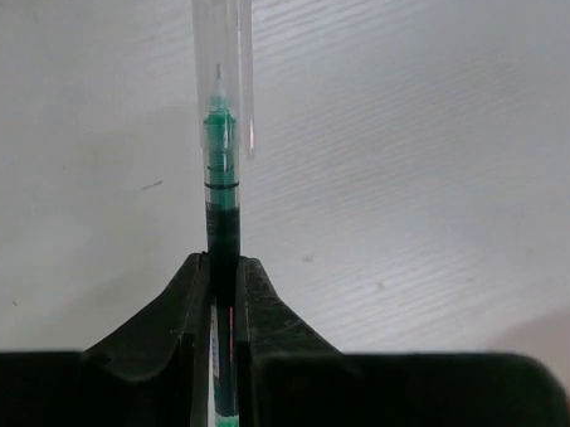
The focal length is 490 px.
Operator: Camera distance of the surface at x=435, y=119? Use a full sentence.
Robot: The distance between the lens and the surface at x=435, y=119 is 24.6 cm.
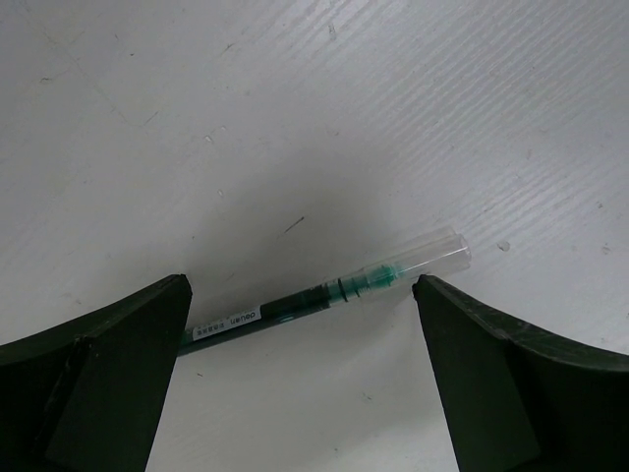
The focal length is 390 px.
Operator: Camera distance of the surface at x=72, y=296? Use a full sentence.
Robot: The distance between the lens and the surface at x=72, y=296 is 15.7 cm.
